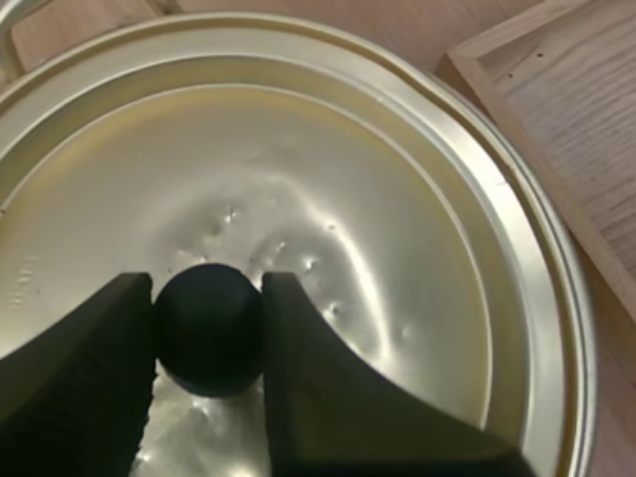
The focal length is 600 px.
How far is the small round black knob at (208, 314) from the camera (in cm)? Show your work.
True span ≈ 2.8 cm
Opposite edges: (208, 265), (208, 398)
Span in pixels = 398 - 265 = 133 px
Distance from the camera = focal length × true span / span in pixels = 600 × 2.8 / 133 = 12.6 cm
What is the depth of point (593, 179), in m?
0.22
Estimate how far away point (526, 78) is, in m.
0.23
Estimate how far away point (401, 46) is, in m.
0.25
